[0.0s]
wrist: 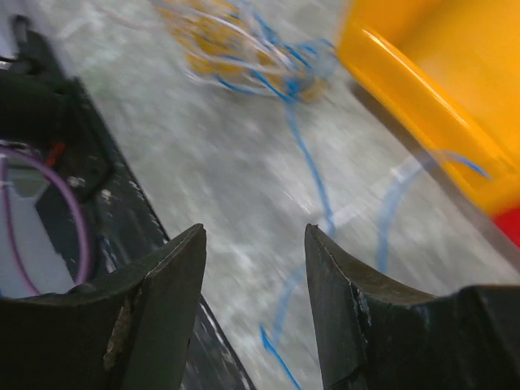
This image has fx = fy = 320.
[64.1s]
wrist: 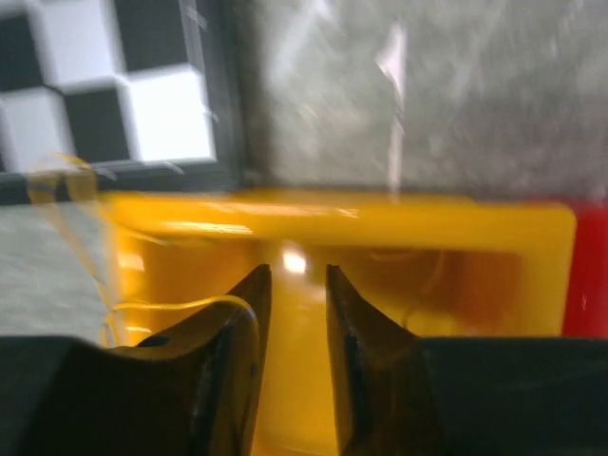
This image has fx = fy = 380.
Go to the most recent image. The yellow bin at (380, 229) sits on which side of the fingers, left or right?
right
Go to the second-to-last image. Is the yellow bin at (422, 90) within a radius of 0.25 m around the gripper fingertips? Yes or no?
yes
